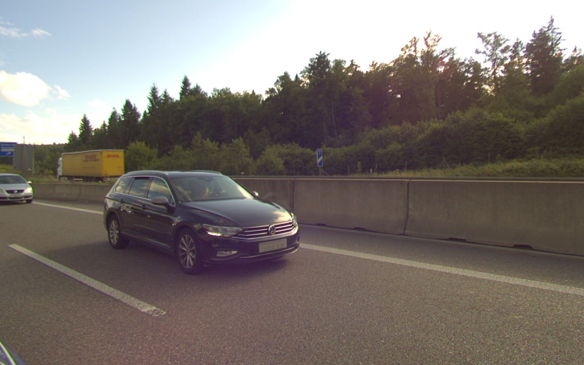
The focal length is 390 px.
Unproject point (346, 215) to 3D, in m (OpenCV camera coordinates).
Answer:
(1.36, 0.77, 9.51)

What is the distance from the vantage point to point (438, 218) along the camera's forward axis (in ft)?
25.9

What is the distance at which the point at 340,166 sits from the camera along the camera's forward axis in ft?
148

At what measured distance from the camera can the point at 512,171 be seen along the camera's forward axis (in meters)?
26.2

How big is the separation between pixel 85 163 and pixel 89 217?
4195cm

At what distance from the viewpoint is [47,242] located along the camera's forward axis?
8.79 m

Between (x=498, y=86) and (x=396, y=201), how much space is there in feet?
200

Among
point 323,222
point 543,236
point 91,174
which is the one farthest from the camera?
point 91,174

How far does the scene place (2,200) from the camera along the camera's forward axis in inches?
756

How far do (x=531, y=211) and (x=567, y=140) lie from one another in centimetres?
2857

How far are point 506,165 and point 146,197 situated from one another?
2839 centimetres

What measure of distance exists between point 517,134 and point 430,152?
8.57m

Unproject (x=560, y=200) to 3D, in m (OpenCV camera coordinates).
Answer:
(4.60, 0.30, 6.35)

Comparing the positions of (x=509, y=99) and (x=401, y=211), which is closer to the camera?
(x=401, y=211)

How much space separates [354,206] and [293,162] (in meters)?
42.8

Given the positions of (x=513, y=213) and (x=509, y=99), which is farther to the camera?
(x=509, y=99)

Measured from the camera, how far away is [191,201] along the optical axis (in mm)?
7431

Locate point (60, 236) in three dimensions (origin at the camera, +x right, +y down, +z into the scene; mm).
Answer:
(-5347, 1213, 9426)

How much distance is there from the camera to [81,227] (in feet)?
36.0

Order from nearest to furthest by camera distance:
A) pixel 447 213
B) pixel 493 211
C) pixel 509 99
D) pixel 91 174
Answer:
pixel 493 211
pixel 447 213
pixel 91 174
pixel 509 99

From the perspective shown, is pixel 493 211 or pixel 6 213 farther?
pixel 6 213

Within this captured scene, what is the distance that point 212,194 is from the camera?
7.33 m

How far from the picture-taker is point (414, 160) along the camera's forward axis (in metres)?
40.5
